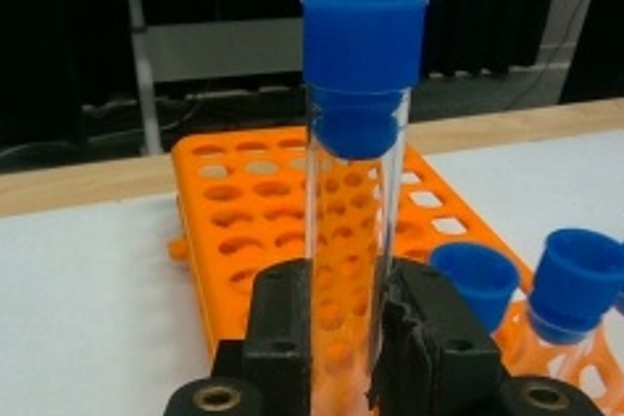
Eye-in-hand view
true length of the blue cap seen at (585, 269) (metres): 0.02
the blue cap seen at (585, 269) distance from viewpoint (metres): 0.10
